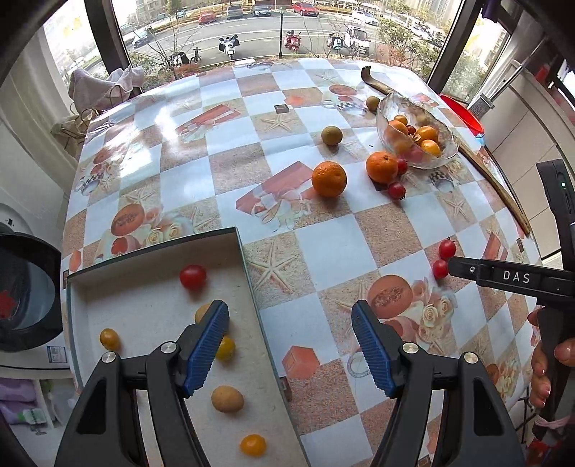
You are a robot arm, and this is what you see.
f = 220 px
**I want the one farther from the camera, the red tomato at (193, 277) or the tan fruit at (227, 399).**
red tomato

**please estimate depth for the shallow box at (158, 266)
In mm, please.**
187

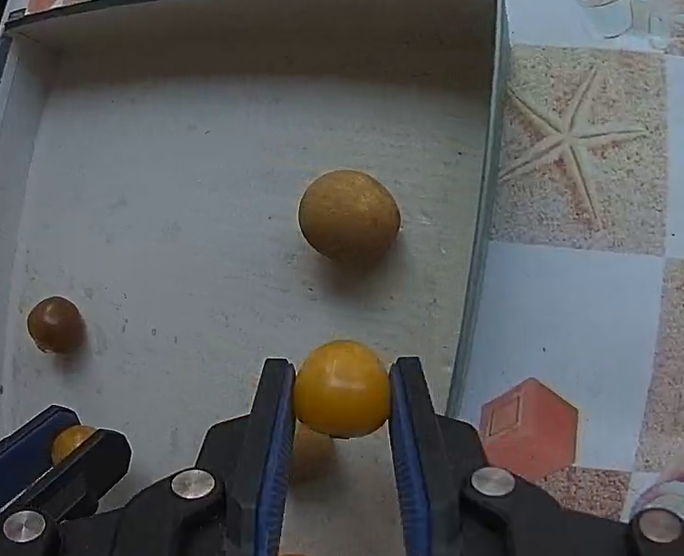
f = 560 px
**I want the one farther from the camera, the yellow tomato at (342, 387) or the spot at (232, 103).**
spot at (232, 103)

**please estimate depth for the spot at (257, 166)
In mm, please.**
185

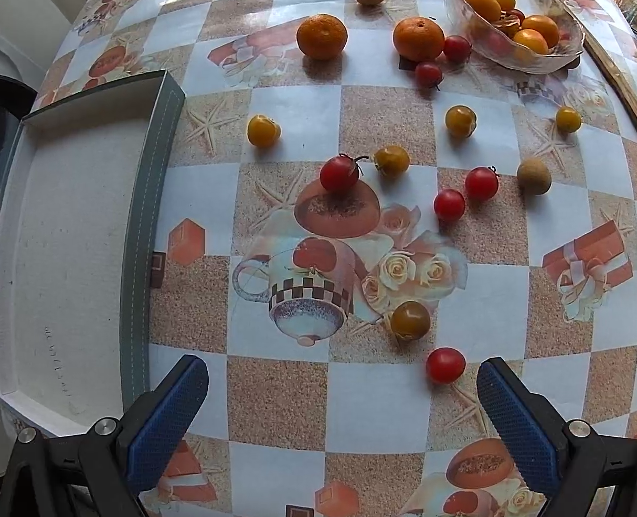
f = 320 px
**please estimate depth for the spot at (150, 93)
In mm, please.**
211

